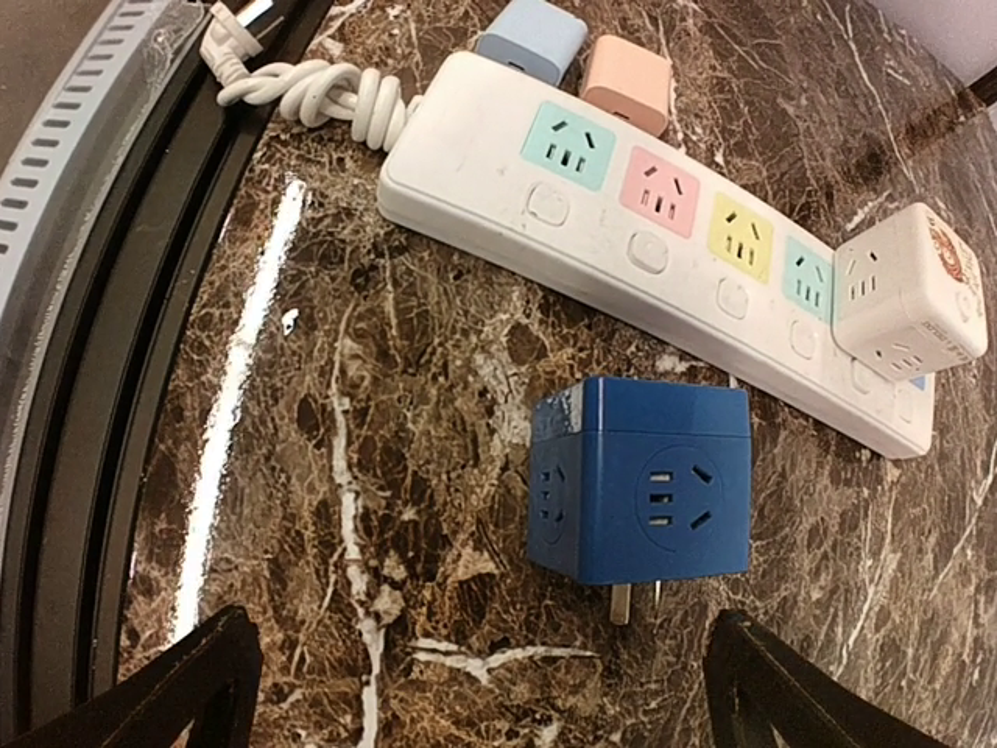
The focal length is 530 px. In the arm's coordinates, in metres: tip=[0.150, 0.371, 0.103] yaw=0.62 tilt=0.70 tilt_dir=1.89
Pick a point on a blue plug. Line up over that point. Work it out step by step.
Blue plug: pixel (639, 463)
Spot straight below the gripper: (425, 575)
Error right in the image ≈ 0.051 m
Error up in the image ≈ 0.037 m
Image right, in the arm's axes = (cos(yaw), sin(yaw)) = (cos(0.62), sin(0.62)) = (0.814, 0.581)
Image up, in the arm's axes = (-sin(yaw), cos(yaw)) = (-0.581, 0.814)
Move = error right × image right + error up × image up = 0.051 × (0.814, 0.581) + 0.037 × (-0.581, 0.814) = (0.020, 0.060) m
Goal = tip + move = (0.150, 0.371) + (0.020, 0.060) = (0.170, 0.431) m
Distance to move = √(0.020² + 0.060²) = 0.063 m
Lined up before the move (within 0.02 m)? 0.063 ≥ 0.02, so no
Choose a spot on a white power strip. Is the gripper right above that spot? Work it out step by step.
White power strip: pixel (507, 170)
Spot straight below the gripper: (425, 575)
Error right in the image ≈ 0.023 m
Error up in the image ≈ 0.144 m
Image right, in the arm's axes = (cos(yaw), sin(yaw)) = (cos(0.62), sin(0.62)) = (0.814, 0.581)
Image up, in the arm's axes = (-sin(yaw), cos(yaw)) = (-0.581, 0.814)
Move = error right × image right + error up × image up = 0.023 × (0.814, 0.581) + 0.144 × (-0.581, 0.814) = (-0.065, 0.131) m
Goal = tip + move = (0.150, 0.371) + (-0.065, 0.131) = (0.085, 0.502) m
Distance to move = √((-0.065)² + 0.131²) = 0.146 m
Lined up (within 0.02 m)? 0.146 ≥ 0.02, so no
